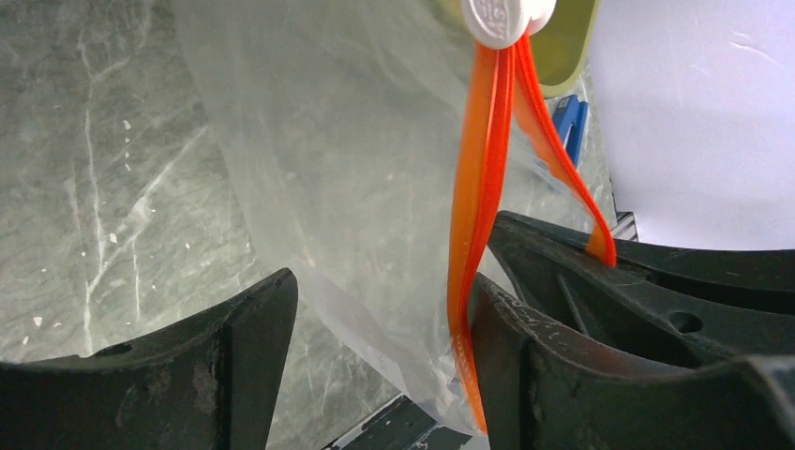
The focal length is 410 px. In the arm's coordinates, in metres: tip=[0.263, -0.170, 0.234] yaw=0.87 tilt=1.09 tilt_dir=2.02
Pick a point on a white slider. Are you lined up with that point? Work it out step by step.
White slider: at (498, 19)
Going straight down, the gripper lands at: (220, 259)
Gap right in the picture ≈ -0.007 m, ignoring height (the point only appears right of the landing spot because of the viewpoint)
Gap up in the picture ≈ 0.067 m
Picture right, in the arm's axes = (cos(yaw), sin(yaw)) = (cos(0.87), sin(0.87)) = (0.645, 0.764)
Picture up, in the arm's axes = (-sin(yaw), cos(yaw)) = (-0.764, 0.645)
Move = gap right × picture right + gap up × picture up = -0.007 × (0.645, 0.764) + 0.067 × (-0.764, 0.645) = (-0.056, 0.038) m
Goal = tip + move = (0.263, -0.170) + (-0.056, 0.038) = (0.207, -0.132) m
Distance to move = √((-0.056)² + 0.038²) = 0.068 m
Lined up (within 0.02 m)? 0.068 ≥ 0.02, so no
